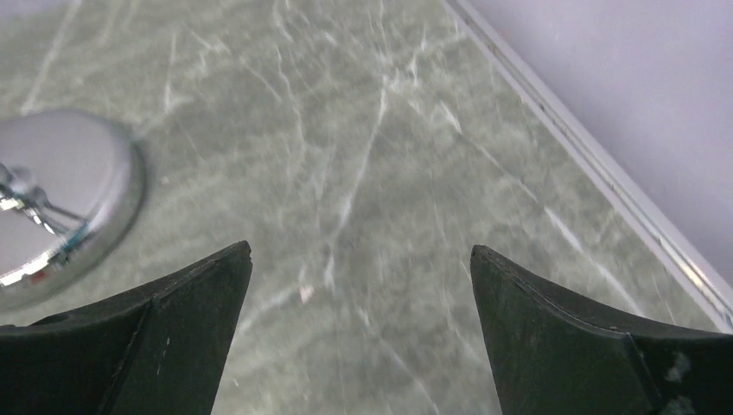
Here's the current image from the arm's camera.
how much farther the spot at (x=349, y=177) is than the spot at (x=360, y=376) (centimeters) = 6.2
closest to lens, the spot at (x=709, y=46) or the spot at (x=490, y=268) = spot at (x=490, y=268)
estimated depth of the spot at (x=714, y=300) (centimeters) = 20.5
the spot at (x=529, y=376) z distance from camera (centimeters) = 9.3
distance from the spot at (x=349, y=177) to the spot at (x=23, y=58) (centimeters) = 33.2
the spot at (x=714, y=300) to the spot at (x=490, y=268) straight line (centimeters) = 17.4
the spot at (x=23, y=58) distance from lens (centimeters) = 33.7
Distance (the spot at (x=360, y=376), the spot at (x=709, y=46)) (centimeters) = 25.7
